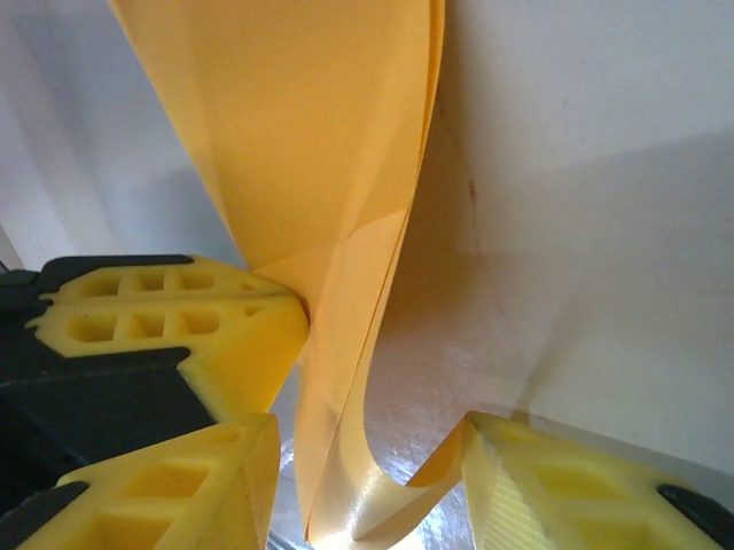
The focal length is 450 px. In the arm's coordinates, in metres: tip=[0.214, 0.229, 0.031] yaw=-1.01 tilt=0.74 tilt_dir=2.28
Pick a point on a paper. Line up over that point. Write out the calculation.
Paper: pixel (296, 102)
Going straight down, the gripper lands at: (431, 380)
Offset right in the picture: about -0.040 m
Offset up in the picture: about 0.058 m
Picture right, in the arm's axes = (cos(yaw), sin(yaw)) = (cos(-1.01), sin(-1.01)) = (0.532, -0.847)
Picture up, in the arm's axes = (-sin(yaw), cos(yaw)) = (0.847, 0.532)
Move = offset right * picture right + offset up * picture up = -0.040 * (0.532, -0.847) + 0.058 * (0.847, 0.532) = (0.028, 0.065) m
Goal = tip + move = (0.214, 0.229) + (0.028, 0.065) = (0.242, 0.294) m
Distance to move = sqrt(0.028^2 + 0.065^2) = 0.071 m
Lined up to begin with (within 0.02 m)? 0.071 >= 0.02, so no
